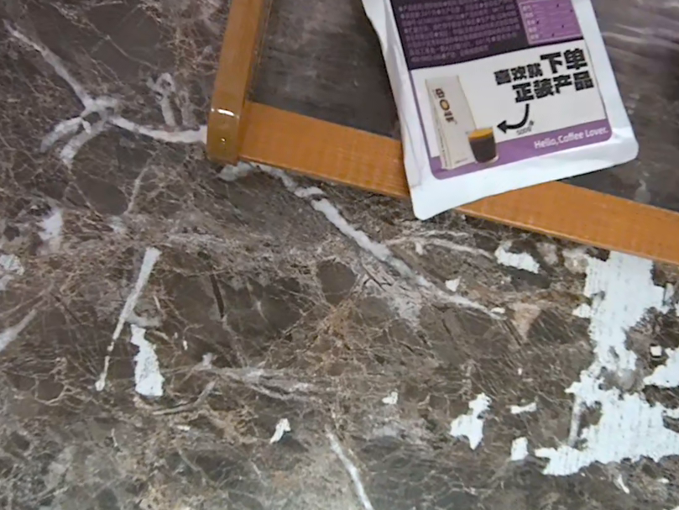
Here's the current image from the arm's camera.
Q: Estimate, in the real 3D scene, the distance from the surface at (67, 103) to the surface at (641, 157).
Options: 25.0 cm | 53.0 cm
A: 25.0 cm
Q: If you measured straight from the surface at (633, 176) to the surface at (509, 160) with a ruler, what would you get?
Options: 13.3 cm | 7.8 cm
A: 7.8 cm
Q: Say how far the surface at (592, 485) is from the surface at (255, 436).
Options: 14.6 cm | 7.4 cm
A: 14.6 cm
